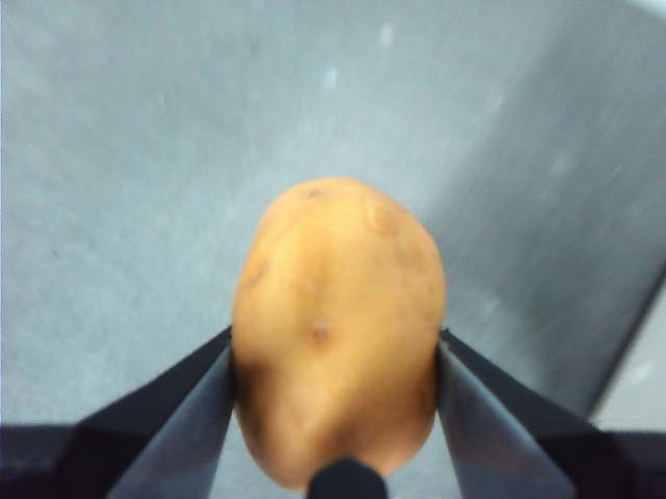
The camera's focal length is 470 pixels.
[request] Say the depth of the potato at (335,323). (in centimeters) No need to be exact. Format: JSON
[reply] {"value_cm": 10}
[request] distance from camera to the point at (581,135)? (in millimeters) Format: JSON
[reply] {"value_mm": 410}
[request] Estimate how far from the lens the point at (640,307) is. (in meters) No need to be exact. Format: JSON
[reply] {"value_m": 0.36}
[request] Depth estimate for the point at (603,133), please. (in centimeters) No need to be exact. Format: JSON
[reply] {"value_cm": 41}
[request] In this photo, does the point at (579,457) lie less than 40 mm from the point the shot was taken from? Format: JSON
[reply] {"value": false}
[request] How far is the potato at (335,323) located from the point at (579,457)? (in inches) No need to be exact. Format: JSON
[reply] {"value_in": 2}
